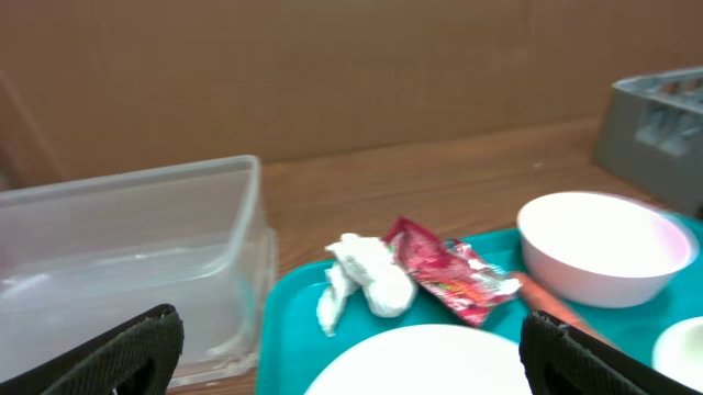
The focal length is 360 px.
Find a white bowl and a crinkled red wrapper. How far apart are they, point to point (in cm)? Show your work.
White bowl: at (606, 250), depth ≈ 32.3 cm
Crinkled red wrapper: at (450, 270), depth ≈ 31.8 cm
Gap in the image plane ≈ 14.5 cm
Depth gap = 32.3 − 31.8 = 0.5 cm
Distance = √(gap in the image plane² + depth gap²) = √(14.5² + 0.5²) = 14.5 cm
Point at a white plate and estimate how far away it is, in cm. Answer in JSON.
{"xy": [419, 360], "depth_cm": 25.1}
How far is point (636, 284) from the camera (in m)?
0.251
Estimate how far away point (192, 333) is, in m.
0.252
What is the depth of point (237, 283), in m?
0.244
